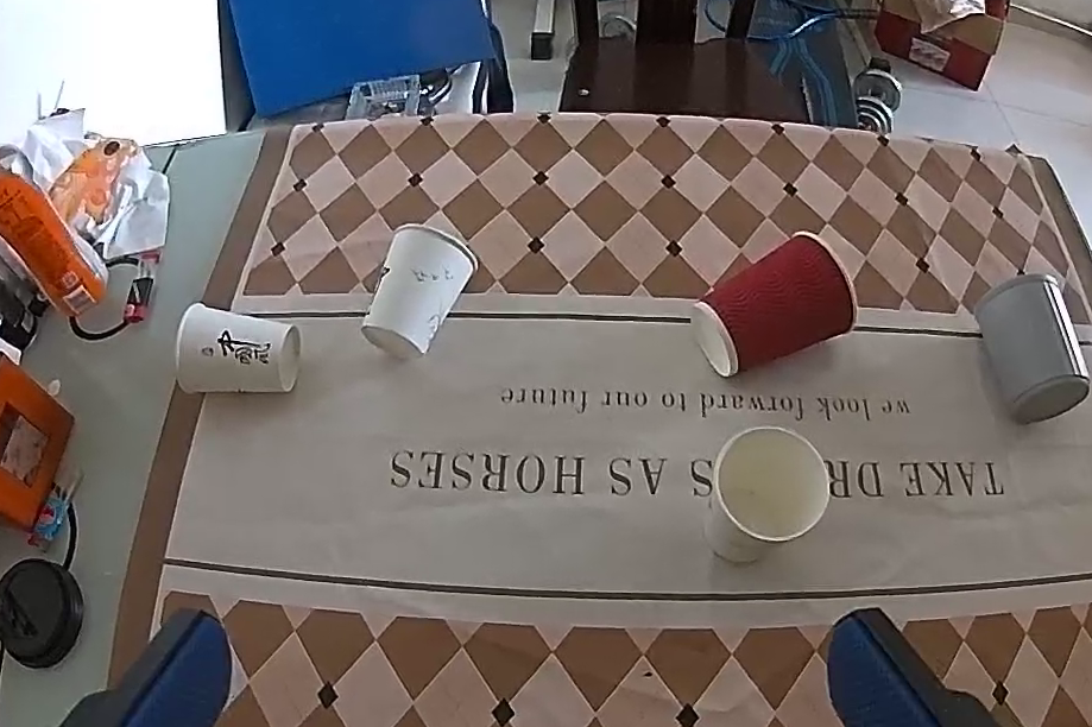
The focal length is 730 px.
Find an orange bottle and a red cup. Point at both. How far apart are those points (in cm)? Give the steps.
Orange bottle: at (0, 193), depth ≈ 47.1 cm
Red cup: at (793, 299), depth ≈ 50.2 cm
Difference across the image ≈ 63.3 cm
Depth difference = 50.2 - 47.1 = 3.1 cm
Straight-line distance = √(difference across the image² + depth difference²) = √(63.3² + 3.1²) = 63.4 cm
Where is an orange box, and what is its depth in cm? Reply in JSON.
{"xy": [958, 48], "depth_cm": 171.2}
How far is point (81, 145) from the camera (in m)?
0.663
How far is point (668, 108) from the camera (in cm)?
118.1
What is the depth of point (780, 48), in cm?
162.5
